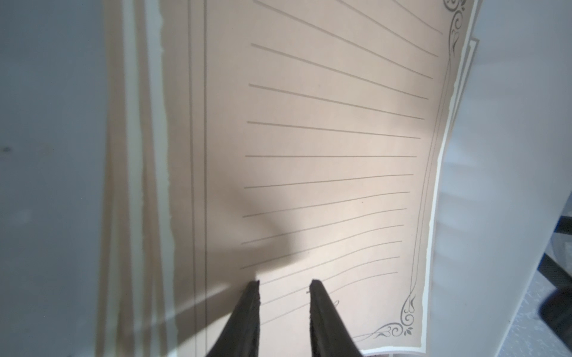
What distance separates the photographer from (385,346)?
0.554ft

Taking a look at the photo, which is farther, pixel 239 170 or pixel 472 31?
pixel 472 31

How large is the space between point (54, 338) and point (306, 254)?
0.092 metres

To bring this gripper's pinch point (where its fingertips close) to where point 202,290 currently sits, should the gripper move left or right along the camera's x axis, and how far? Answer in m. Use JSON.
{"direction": "left", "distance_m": 0.033}

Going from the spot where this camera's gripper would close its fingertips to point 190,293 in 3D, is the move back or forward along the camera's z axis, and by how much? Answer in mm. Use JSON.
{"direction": "back", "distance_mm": 18}

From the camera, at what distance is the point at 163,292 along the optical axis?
0.236ft

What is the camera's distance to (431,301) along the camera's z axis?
172mm

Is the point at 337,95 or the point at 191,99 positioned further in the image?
the point at 337,95

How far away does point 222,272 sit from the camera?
0.269ft

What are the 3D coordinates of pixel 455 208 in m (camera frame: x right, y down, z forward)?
(0.135, 0.023, 0.158)

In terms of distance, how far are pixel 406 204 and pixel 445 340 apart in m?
0.117

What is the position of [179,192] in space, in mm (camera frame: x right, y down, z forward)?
(-35, 5, 67)

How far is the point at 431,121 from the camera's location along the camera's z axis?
139mm

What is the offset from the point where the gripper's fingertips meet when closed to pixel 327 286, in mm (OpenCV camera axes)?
(26, 12, 27)

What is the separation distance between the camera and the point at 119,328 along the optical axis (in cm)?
6.7

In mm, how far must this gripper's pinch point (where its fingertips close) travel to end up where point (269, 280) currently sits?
8

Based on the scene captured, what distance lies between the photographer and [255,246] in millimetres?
87

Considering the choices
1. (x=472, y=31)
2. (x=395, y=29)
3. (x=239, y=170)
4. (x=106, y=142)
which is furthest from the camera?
(x=472, y=31)

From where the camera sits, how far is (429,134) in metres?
0.141

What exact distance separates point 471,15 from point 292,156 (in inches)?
6.13

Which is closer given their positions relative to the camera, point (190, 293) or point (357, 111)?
point (190, 293)

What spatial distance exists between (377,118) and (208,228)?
9.9 cm

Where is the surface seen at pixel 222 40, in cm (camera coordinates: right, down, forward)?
(-2.0, -4.0, 6.3)

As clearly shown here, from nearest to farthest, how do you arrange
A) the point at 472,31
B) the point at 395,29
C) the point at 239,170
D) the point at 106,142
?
the point at 106,142 → the point at 239,170 → the point at 395,29 → the point at 472,31

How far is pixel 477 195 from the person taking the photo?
0.488 ft

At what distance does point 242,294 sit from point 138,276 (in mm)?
43

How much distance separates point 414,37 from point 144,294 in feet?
0.548
